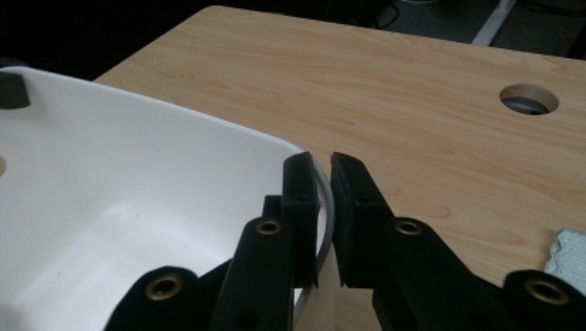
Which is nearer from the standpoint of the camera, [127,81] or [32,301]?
[32,301]

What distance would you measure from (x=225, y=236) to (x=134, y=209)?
8.8 cm

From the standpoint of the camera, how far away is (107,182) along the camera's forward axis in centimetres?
24.4

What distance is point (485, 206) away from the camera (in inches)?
9.62

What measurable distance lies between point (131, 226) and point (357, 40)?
1.203 feet

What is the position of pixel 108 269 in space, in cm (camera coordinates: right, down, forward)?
(-14.2, 8.0, 23.5)

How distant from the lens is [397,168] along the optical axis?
0.28 m

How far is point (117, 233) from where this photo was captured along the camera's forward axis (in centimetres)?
25.0

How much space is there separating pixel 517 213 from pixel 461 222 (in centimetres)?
4.2

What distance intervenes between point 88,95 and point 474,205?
0.29 m

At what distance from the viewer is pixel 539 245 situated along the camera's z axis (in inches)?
8.63

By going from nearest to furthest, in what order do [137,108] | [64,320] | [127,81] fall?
[137,108]
[64,320]
[127,81]

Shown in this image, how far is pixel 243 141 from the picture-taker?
16.2 centimetres

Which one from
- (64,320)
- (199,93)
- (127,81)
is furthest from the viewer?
(127,81)

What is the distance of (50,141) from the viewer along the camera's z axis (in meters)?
0.23

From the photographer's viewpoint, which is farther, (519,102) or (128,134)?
(519,102)

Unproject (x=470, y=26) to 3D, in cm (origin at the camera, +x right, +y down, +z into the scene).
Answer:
(85.4, -67.3, 148.9)

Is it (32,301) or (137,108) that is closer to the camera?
(137,108)

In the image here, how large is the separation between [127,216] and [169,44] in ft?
1.22

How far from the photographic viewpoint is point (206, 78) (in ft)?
1.41

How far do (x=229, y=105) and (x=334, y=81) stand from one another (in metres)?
0.13

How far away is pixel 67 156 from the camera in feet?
0.76

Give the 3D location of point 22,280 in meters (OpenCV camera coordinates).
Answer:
(-0.201, 0.085, 0.225)
